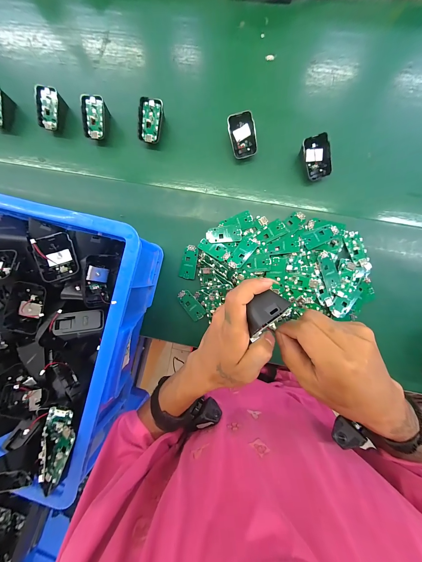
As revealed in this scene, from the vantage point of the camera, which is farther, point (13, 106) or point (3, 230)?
point (13, 106)

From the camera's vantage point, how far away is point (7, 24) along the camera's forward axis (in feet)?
1.46

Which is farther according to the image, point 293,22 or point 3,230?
point 293,22

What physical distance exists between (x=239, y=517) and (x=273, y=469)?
0.07 metres

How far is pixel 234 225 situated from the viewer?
40.0 cm

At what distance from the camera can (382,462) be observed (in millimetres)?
280

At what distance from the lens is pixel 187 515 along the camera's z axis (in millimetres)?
192

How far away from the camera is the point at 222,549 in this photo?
0.16 meters

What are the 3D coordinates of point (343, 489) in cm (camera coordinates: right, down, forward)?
(13.2, 20.7, 21.4)

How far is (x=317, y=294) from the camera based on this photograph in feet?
1.21

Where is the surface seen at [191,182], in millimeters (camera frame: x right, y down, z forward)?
(-39, -194, 423)

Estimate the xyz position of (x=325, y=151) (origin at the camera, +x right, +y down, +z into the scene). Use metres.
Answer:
(0.199, -0.226, 0.375)

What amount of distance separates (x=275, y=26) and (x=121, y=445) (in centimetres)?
77.3

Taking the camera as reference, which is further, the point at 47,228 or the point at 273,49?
the point at 273,49

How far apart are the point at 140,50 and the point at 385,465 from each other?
2.604 feet

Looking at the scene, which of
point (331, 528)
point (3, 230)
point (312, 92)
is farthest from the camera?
point (312, 92)

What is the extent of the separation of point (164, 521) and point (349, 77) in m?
0.69

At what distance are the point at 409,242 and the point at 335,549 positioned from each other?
44.0 cm

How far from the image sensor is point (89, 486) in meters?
0.25

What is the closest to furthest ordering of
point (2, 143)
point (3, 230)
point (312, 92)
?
point (3, 230) < point (312, 92) < point (2, 143)

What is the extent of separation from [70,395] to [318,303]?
1.332 feet

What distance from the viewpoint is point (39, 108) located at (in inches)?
16.48

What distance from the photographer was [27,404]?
1.045ft
